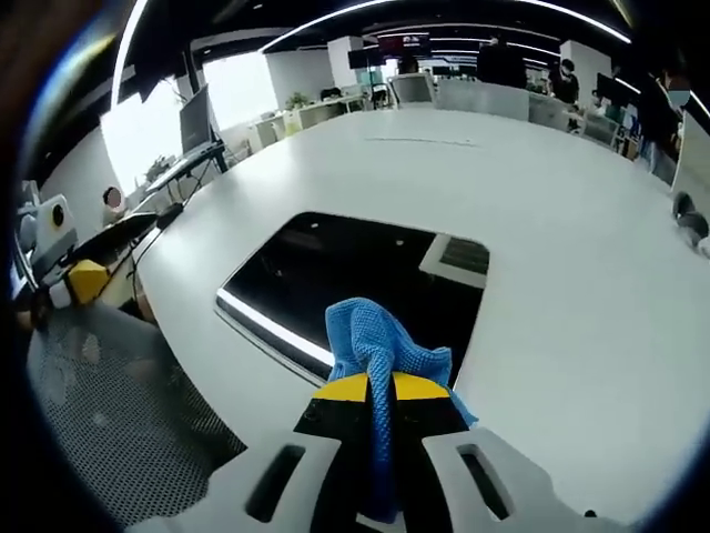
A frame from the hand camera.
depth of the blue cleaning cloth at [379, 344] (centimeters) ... 11.7
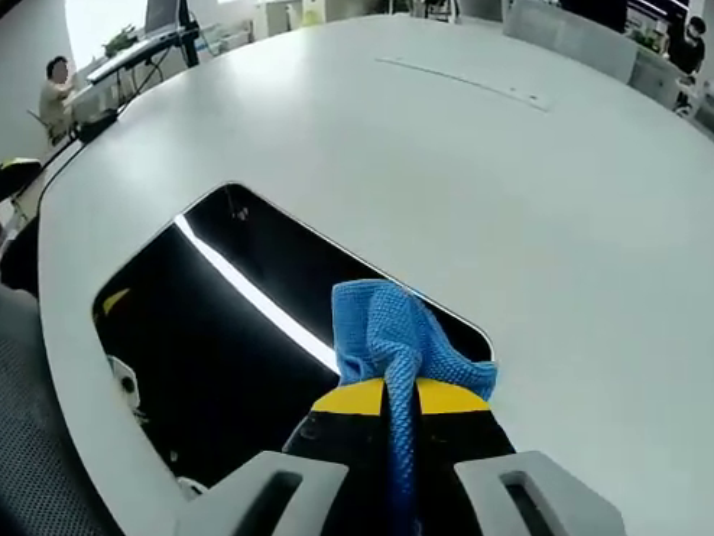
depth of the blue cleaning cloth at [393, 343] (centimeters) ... 11.3
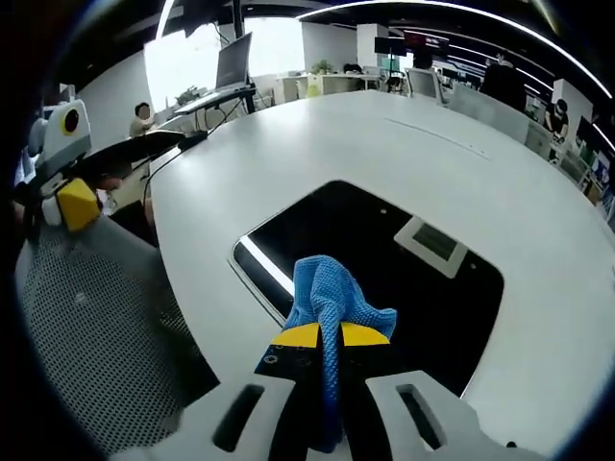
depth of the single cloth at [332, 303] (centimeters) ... 11.2
